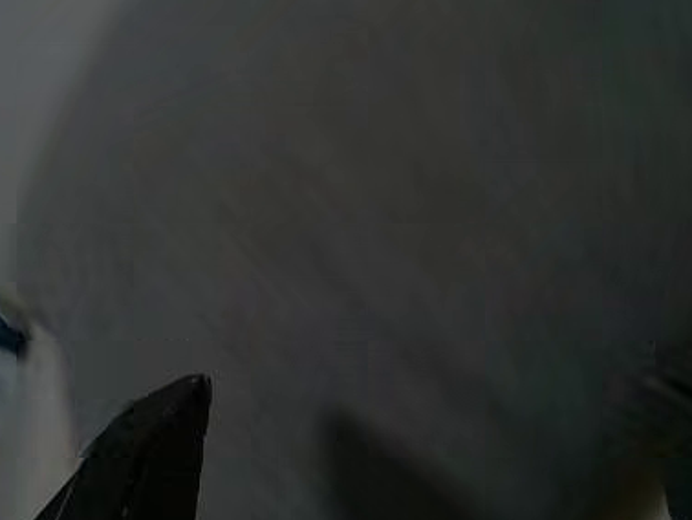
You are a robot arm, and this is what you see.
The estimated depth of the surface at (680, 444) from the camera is 106 millimetres.
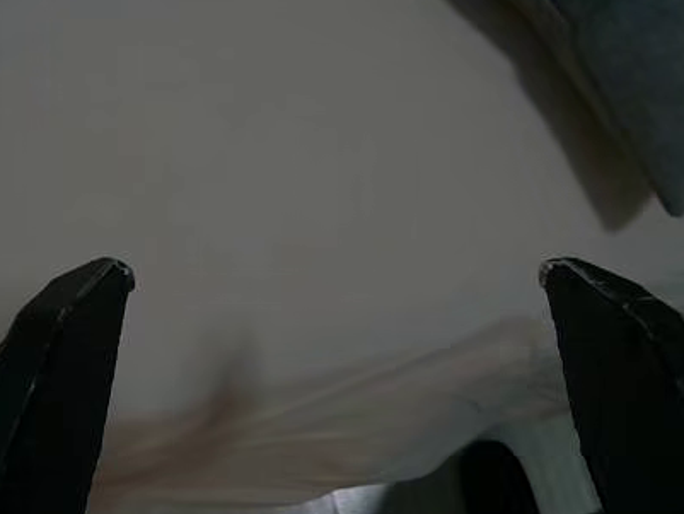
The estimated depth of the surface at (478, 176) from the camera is 304 millimetres.
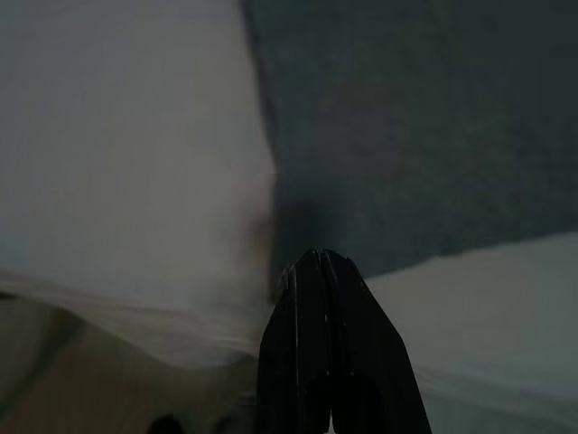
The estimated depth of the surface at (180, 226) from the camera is 234 millimetres.
